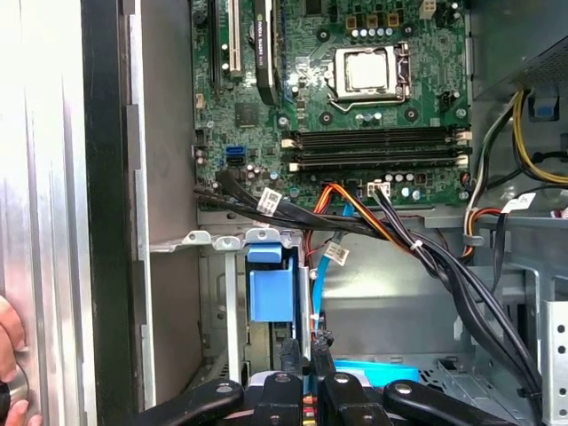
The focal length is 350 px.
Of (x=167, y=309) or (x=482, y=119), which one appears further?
(x=482, y=119)

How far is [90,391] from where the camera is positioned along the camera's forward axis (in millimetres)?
351

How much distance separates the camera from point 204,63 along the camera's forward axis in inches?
12.63

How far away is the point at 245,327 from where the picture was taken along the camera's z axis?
0.187 m

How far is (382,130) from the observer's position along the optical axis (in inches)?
12.05

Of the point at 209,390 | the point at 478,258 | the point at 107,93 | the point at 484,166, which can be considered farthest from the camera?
the point at 484,166

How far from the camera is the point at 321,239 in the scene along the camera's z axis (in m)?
0.280

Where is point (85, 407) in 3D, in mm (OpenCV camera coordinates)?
(-201, 193, 352)

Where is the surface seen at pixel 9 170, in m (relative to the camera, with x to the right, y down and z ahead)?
(-0.277, -0.047, 0.350)

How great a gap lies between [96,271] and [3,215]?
10.62 inches

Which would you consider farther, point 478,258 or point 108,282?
point 478,258

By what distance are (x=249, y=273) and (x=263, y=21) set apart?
0.593 ft

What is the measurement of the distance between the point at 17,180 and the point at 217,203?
0.765ft

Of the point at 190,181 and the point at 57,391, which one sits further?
the point at 57,391

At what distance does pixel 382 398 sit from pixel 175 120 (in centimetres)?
24.3

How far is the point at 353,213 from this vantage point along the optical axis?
0.280 m

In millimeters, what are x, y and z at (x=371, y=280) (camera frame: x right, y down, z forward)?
(82, 60, 332)

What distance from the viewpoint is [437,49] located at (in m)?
0.308

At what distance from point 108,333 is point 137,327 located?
0.013m

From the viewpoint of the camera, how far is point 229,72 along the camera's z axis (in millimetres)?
315

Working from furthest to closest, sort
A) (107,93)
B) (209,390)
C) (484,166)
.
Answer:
(484,166), (107,93), (209,390)

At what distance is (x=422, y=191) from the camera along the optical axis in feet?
1.015

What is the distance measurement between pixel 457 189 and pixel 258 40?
20.8 centimetres
